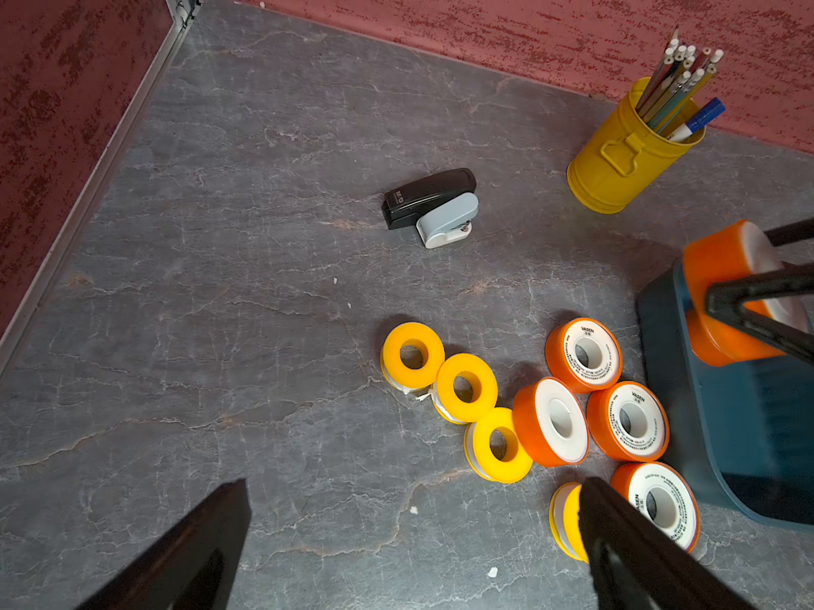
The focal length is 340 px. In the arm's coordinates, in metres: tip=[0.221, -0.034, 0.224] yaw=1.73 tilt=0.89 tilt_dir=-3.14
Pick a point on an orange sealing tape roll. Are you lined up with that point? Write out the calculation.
Orange sealing tape roll: at (582, 350)
Spot straight below the gripper: (362, 471)
Offset right in the picture ≈ 0.235 m
Offset up in the picture ≈ 0.111 m
Picture right, in the arm's axes = (cos(yaw), sin(yaw)) = (cos(1.73), sin(1.73)) = (-0.159, 0.987)
Picture up, in the arm's axes = (-sin(yaw), cos(yaw)) = (-0.987, -0.159)
Move = offset right · picture right + offset up · picture up = 0.235 · (-0.159, 0.987) + 0.111 · (-0.987, -0.159) = (-0.147, 0.214) m
Goal = tip + move = (0.221, -0.034) + (-0.147, 0.214) = (0.074, 0.180) m
Length of the move = √((-0.147)² + 0.214²) = 0.260 m
Lined up (within 0.02 m)? 0.260 ≥ 0.02, so no
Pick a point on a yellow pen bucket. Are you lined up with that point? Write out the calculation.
Yellow pen bucket: at (626, 155)
Spot straight below the gripper: (362, 471)
Offset right in the picture ≈ 0.271 m
Offset up in the picture ≈ 0.299 m
Picture right, in the arm's axes = (cos(yaw), sin(yaw)) = (cos(1.73), sin(1.73)) = (-0.159, 0.987)
Picture up, in the arm's axes = (-sin(yaw), cos(yaw)) = (-0.987, -0.159)
Move = offset right · picture right + offset up · picture up = 0.271 · (-0.159, 0.987) + 0.299 · (-0.987, -0.159) = (-0.338, 0.220) m
Goal = tip + move = (0.221, -0.034) + (-0.338, 0.220) = (-0.117, 0.186) m
Length of the move = √((-0.338)² + 0.220²) = 0.403 m
Lined up (within 0.02 m)? 0.403 ≥ 0.02, so no
